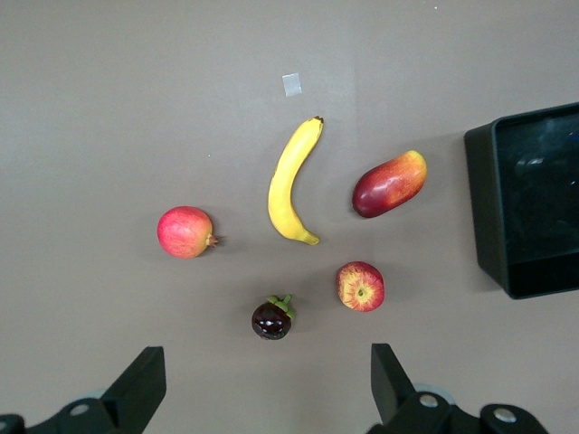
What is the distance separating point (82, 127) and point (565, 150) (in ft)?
2.409

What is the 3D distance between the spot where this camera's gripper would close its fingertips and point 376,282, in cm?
35.8

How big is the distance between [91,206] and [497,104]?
642mm

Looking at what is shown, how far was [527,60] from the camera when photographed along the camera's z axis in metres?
0.504

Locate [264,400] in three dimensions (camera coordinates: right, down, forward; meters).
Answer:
(-0.048, 0.313, 0.608)

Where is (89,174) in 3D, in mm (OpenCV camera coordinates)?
(-319, -74, 546)

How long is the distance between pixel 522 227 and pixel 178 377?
2.029ft

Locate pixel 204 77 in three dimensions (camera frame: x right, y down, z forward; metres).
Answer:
(-0.130, -0.213, 0.517)

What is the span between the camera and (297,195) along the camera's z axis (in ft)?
1.789

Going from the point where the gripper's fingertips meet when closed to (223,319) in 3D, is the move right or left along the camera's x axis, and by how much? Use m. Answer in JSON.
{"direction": "left", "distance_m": 0.104}

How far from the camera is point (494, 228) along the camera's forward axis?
45.8cm

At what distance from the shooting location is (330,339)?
585mm

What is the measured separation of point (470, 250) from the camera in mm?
554

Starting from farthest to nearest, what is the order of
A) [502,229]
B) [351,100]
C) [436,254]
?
[436,254]
[351,100]
[502,229]

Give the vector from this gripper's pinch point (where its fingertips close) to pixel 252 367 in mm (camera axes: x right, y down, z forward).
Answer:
(-57, 189, 433)

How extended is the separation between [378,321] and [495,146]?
31.8 centimetres

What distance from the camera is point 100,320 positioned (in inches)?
23.20

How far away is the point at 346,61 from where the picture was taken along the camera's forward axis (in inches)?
20.05

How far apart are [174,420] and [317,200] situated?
468 mm

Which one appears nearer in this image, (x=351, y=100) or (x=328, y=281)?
(x=351, y=100)

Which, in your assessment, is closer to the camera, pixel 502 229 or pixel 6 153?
pixel 502 229

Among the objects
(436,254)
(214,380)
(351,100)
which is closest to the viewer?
(351,100)

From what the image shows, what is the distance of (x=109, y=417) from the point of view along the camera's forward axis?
0.102 metres

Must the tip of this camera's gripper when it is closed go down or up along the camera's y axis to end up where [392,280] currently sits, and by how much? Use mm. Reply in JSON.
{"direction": "down", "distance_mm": 34}

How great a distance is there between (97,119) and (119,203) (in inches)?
5.18

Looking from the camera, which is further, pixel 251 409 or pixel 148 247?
pixel 251 409

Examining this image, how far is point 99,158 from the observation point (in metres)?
0.542
